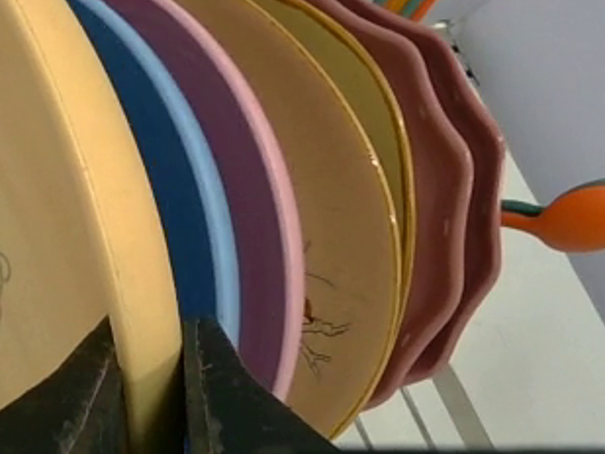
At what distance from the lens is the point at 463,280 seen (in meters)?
0.300

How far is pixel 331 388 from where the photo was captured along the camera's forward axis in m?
0.247

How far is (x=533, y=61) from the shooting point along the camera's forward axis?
0.789 metres

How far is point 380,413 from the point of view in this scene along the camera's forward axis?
48.6 cm

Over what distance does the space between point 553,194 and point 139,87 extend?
0.670m

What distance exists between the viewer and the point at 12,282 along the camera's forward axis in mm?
170

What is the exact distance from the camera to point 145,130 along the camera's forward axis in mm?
191

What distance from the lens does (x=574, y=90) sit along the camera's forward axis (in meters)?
0.770

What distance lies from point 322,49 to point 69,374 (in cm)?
17.9

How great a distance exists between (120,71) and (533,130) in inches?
26.30

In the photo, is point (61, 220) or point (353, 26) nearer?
point (61, 220)

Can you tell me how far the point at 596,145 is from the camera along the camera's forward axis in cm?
76.7

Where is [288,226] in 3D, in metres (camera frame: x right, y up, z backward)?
(-0.004, 0.000, -0.206)

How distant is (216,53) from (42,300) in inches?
3.46

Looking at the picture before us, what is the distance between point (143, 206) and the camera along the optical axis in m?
0.116

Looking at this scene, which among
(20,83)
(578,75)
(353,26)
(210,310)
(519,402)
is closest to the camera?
(20,83)

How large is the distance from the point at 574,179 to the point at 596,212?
1.464 feet

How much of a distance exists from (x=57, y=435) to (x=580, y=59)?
0.758m

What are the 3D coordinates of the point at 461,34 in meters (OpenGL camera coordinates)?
(0.161, 0.200, -0.827)

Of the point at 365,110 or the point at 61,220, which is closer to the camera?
the point at 61,220

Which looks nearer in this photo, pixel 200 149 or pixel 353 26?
pixel 200 149

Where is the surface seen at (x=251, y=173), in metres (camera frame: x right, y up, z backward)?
(-0.014, 0.014, -0.205)

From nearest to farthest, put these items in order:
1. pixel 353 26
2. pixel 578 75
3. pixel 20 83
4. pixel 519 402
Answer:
1. pixel 20 83
2. pixel 353 26
3. pixel 519 402
4. pixel 578 75
